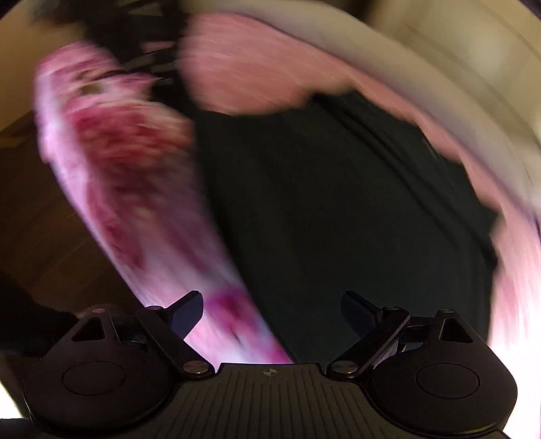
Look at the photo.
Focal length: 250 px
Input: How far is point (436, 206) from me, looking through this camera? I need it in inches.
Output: Point (436, 206) sits about 9.8 in away.
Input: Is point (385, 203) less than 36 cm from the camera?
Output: yes
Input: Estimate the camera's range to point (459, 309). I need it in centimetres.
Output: I'd estimate 19.1 cm.
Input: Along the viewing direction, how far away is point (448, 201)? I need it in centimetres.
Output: That's 26.1 cm.
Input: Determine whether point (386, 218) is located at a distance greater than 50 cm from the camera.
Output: no
